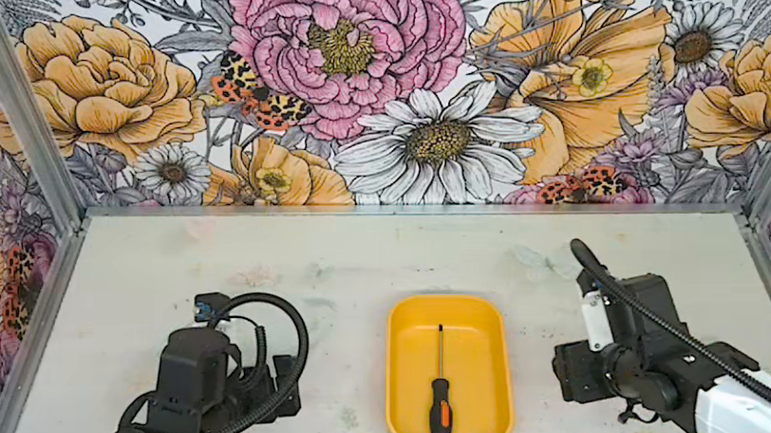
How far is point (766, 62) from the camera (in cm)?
106.7
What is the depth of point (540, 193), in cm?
126.6
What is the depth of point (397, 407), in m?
0.99
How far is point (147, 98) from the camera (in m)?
1.11
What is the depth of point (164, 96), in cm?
110.3
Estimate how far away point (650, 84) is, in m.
1.10
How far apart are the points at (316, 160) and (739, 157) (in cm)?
70.4
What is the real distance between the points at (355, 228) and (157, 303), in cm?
34.5
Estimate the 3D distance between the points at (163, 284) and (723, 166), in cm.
94.4
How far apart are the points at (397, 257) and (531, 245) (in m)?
0.22
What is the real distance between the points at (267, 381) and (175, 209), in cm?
61.7
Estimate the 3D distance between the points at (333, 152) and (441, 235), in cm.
22.7
